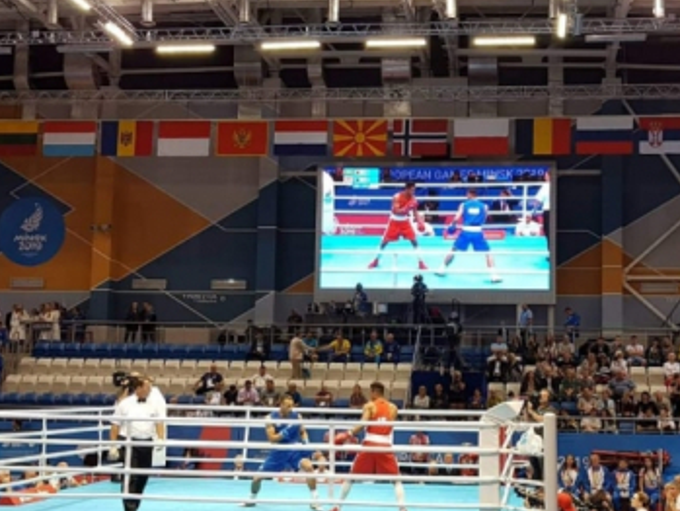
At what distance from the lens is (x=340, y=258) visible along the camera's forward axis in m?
28.3

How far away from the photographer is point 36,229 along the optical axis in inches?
1254

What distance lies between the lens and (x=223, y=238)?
3078cm

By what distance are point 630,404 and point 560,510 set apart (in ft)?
42.7

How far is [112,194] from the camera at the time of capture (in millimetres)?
31132

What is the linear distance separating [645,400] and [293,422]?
14.3 m

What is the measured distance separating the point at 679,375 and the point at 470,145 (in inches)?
286

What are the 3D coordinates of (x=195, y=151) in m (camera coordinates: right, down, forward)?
(-3.37, -2.46, 24.55)

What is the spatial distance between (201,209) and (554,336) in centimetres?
1117

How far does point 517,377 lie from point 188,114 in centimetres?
1337

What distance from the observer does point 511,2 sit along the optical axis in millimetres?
25312

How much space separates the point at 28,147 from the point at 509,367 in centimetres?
1379

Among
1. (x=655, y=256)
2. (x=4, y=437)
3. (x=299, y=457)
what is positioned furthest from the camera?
(x=655, y=256)

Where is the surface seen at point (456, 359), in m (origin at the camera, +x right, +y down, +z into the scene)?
(2.85, 2.54, 24.69)

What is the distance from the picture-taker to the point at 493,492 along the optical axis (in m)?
10.2

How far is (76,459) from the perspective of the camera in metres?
20.8

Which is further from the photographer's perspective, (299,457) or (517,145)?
(517,145)

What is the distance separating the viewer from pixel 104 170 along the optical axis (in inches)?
1228

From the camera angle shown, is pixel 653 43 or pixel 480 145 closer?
pixel 480 145

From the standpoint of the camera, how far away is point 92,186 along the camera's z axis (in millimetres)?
31687

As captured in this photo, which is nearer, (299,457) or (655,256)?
(299,457)

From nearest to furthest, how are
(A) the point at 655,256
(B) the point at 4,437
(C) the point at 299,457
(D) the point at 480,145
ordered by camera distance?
1. (B) the point at 4,437
2. (C) the point at 299,457
3. (D) the point at 480,145
4. (A) the point at 655,256

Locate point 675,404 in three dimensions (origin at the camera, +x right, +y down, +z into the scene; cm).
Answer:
(733, 327, 2177)
